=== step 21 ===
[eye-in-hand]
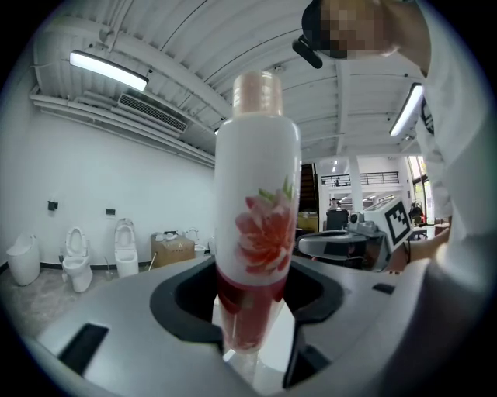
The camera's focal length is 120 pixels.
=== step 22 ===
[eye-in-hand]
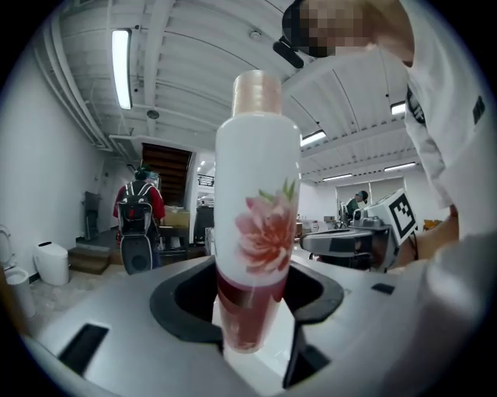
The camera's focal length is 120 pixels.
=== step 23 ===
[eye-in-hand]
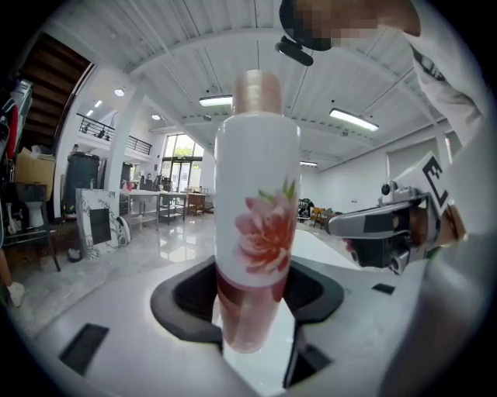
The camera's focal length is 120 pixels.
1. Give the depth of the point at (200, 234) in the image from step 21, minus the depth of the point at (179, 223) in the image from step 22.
0.77 metres
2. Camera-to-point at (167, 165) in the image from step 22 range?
2.95 metres
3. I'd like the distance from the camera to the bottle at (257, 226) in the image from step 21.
0.05 metres
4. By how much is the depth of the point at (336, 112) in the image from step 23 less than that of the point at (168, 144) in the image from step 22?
0.76 metres
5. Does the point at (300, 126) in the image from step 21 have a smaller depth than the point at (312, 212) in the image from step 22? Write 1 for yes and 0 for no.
1
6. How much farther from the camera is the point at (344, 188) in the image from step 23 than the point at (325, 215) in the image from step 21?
0.74 metres
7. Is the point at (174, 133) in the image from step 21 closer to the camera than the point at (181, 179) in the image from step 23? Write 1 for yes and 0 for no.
1
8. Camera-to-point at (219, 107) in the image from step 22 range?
1.74 metres
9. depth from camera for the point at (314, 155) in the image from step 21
2.90 metres
